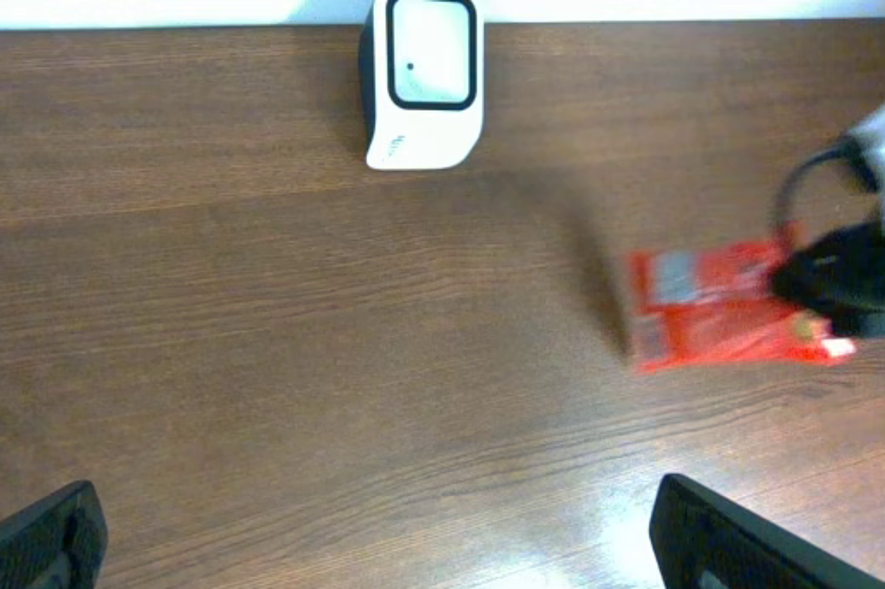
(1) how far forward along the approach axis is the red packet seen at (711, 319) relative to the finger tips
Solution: Looks like 32.3cm.
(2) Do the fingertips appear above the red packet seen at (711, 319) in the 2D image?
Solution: No.
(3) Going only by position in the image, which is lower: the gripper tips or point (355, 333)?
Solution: In the image, the gripper tips appear lower than point (355, 333).
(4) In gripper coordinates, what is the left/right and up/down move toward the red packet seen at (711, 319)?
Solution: The in-plane displacement from the gripper axis to the red packet seen at (711, 319) amounts to 26.0cm right and 12.7cm down.
